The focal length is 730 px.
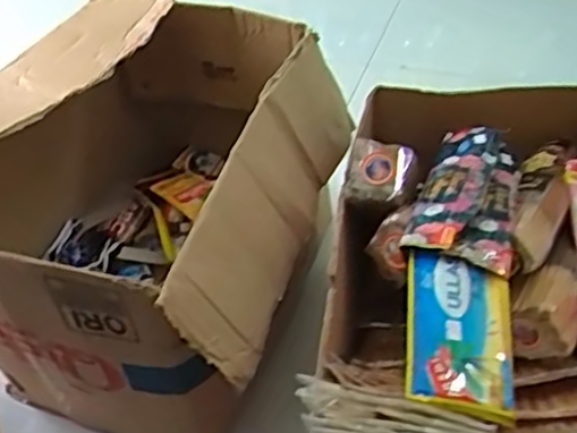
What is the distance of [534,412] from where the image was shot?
0.68m

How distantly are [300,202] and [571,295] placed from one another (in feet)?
1.08

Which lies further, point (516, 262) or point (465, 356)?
point (516, 262)

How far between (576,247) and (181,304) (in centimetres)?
43.1

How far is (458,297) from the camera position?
649 mm

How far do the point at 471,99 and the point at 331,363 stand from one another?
0.40m

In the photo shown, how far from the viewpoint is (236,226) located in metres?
0.78

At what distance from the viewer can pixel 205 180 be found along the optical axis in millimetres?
1093

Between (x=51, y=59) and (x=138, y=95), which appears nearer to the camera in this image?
(x=51, y=59)

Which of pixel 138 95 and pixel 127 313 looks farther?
pixel 138 95

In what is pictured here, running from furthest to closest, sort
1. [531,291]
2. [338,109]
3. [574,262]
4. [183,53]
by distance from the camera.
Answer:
[183,53]
[338,109]
[574,262]
[531,291]

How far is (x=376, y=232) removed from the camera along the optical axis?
0.77 metres

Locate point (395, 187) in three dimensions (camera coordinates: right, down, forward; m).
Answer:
(0.112, -0.030, 0.768)

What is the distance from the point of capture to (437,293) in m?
0.66

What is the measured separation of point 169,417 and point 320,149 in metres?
0.38

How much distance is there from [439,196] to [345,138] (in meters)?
0.26

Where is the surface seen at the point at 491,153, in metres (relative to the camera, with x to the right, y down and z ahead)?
(0.231, -0.072, 0.824)

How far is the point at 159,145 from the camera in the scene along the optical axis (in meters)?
1.20

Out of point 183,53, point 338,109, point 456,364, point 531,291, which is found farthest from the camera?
point 183,53

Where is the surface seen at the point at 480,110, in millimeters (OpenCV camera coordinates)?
(236, -131, 891)

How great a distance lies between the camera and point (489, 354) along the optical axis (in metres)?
0.60

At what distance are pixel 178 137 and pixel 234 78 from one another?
17.4 centimetres

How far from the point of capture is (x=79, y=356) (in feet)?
2.61
